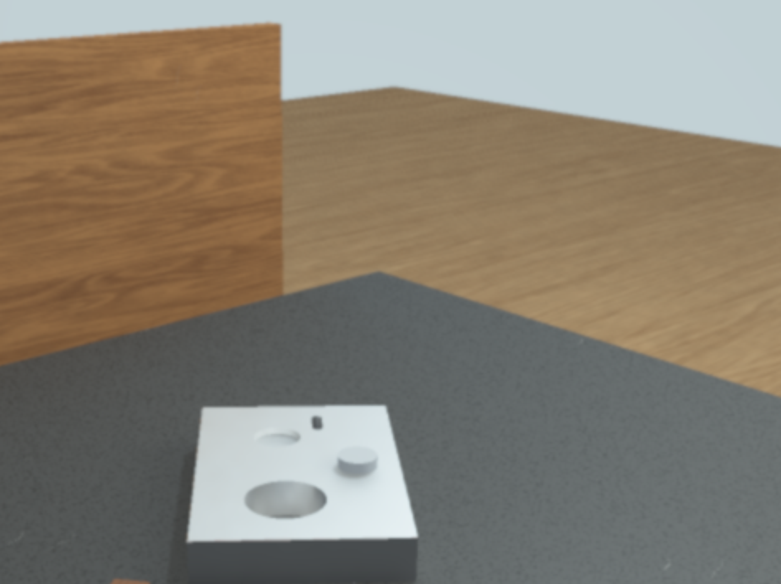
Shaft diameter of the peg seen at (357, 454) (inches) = 1.0
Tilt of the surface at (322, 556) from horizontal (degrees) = 90
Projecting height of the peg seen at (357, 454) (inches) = 0.3
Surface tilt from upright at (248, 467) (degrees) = 90
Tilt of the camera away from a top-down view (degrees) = 73
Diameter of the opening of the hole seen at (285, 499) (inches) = 1.9
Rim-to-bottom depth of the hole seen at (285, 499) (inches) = 0.9
